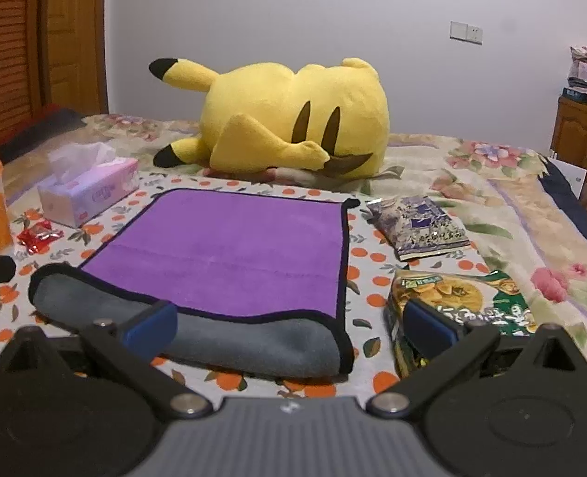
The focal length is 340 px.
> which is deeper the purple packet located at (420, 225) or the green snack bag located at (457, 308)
The purple packet.
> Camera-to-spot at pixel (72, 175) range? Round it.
About 17 inches.
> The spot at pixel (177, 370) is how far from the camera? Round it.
About 10 inches.
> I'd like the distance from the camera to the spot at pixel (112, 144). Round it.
About 31 inches.
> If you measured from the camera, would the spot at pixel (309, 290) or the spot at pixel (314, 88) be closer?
The spot at pixel (309, 290).
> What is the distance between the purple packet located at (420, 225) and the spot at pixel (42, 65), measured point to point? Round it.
About 43 inches.
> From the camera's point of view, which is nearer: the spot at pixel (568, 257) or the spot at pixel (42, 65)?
The spot at pixel (568, 257).
